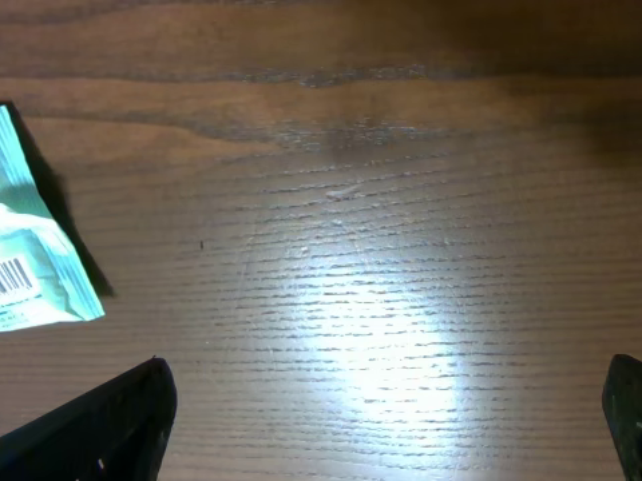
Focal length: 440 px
Input: Check whether the teal packet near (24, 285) lies right of the TCP.
Output: no
Input: How far ahead, along the approach direction, is the teal packet from the gripper fingers? In inches, please. Number only.
Output: 2.9
